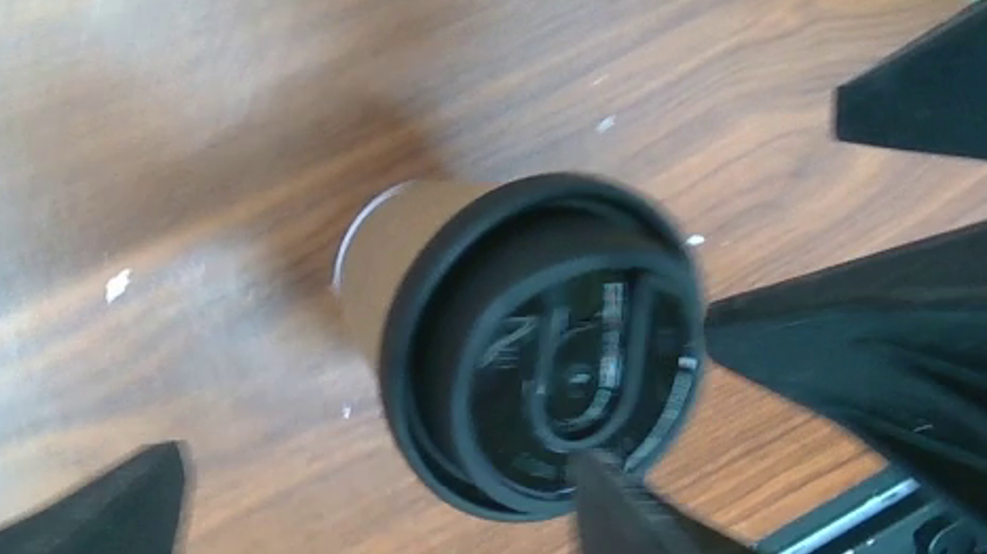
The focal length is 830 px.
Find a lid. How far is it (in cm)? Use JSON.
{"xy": [546, 339], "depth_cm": 18.3}
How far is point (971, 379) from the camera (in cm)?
11.8
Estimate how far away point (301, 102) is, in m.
0.25
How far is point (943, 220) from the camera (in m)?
0.37
